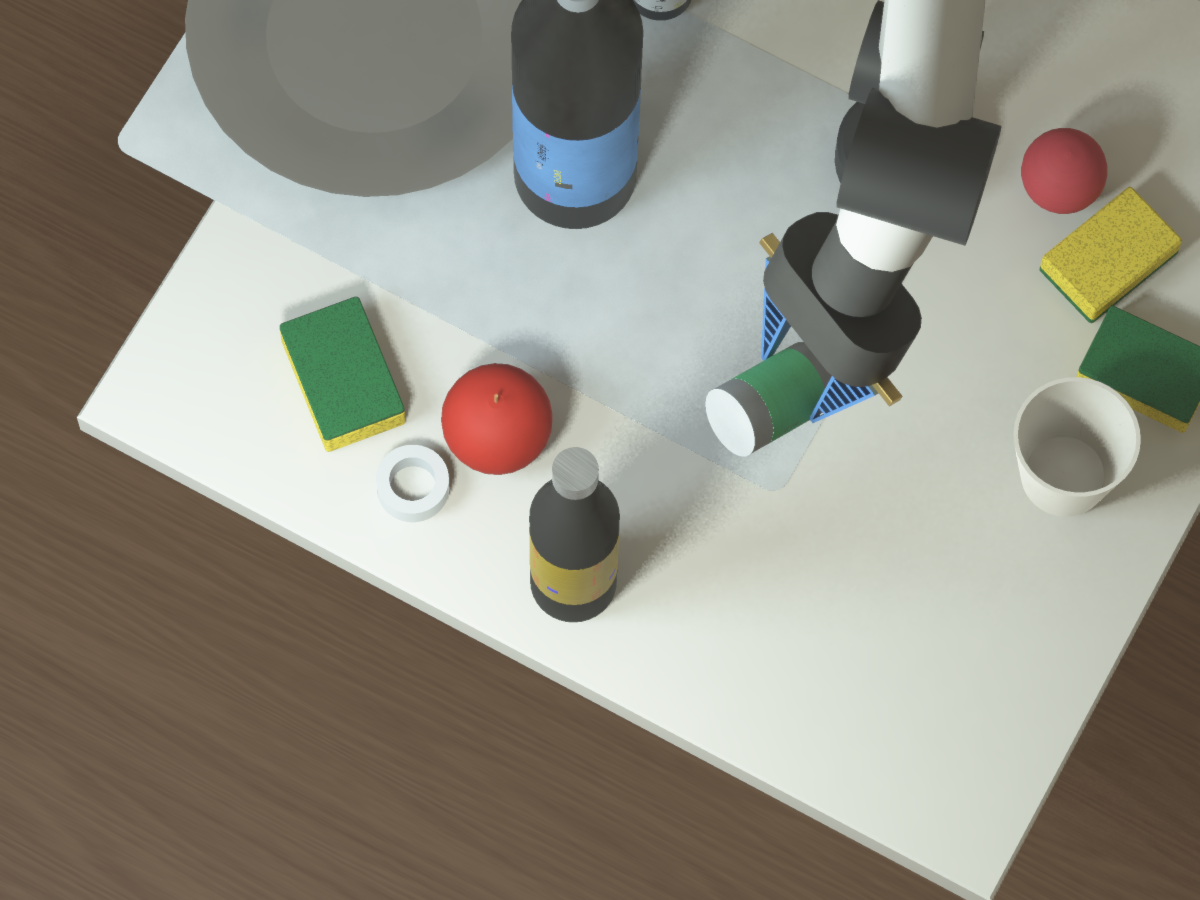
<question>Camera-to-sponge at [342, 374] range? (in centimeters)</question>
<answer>304</answer>
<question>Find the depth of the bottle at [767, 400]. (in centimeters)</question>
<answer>264</answer>
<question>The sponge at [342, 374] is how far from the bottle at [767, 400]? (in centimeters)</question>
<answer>50</answer>
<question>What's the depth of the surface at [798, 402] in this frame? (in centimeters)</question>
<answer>265</answer>
